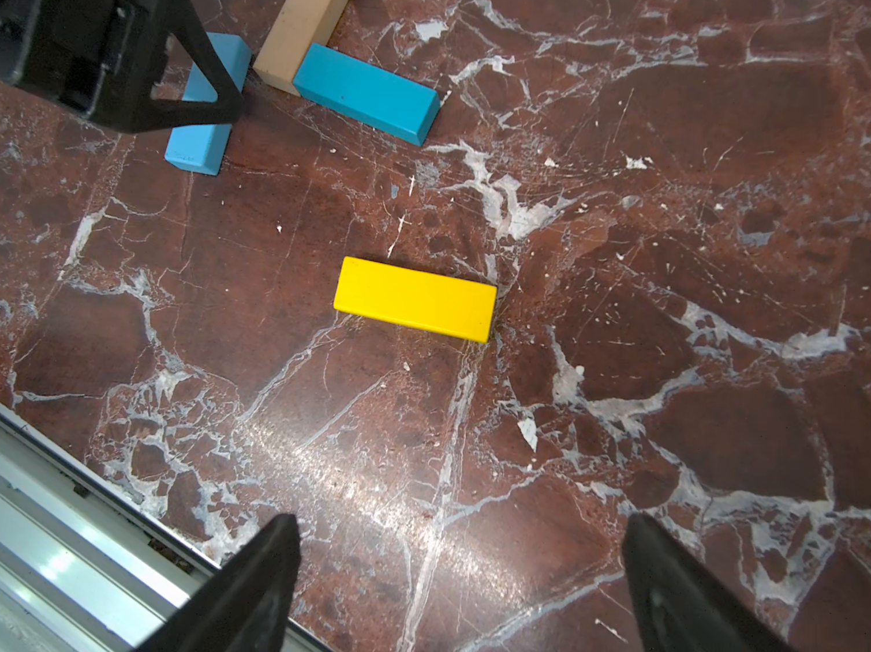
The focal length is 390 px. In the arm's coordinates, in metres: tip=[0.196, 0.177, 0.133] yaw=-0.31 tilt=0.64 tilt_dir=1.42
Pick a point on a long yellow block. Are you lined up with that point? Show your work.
Long yellow block: pixel (443, 304)
Going straight down, the gripper lands at: (489, 441)
Gap right in the image ~ -0.025 m
Gap up in the image ~ 0.071 m
Image right, in the arm's axes = (cos(yaw), sin(yaw)) = (cos(-0.31), sin(-0.31)) = (0.952, -0.305)
Image up, in the arm's axes = (-sin(yaw), cos(yaw)) = (0.305, 0.952)
Move = gap right * image right + gap up * image up = -0.025 * (0.952, -0.305) + 0.071 * (0.305, 0.952) = (-0.002, 0.075) m
Target = tip + move = (0.196, 0.177) + (-0.002, 0.075) = (0.194, 0.252) m
Distance to move = sqrt((-0.002)**2 + 0.075**2) = 0.075 m
Lined up (within 0.02 m)? 0.075 >= 0.02, so no
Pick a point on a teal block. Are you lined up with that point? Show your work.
Teal block: pixel (373, 95)
Going straight down, the gripper lands at: (489, 441)
Gap right in the image ~ -0.069 m
Gap up in the image ~ 0.193 m
Image right, in the arm's axes = (cos(yaw), sin(yaw)) = (cos(-0.31), sin(-0.31)) = (0.952, -0.305)
Image up, in the arm's axes = (-sin(yaw), cos(yaw)) = (0.305, 0.952)
Move = gap right * image right + gap up * image up = -0.069 * (0.952, -0.305) + 0.193 * (0.305, 0.952) = (-0.007, 0.205) m
Target = tip + move = (0.196, 0.177) + (-0.007, 0.205) = (0.189, 0.382) m
Distance to move = sqrt((-0.007)**2 + 0.205**2) = 0.205 m
Lined up (within 0.02 m)? 0.205 >= 0.02, so no
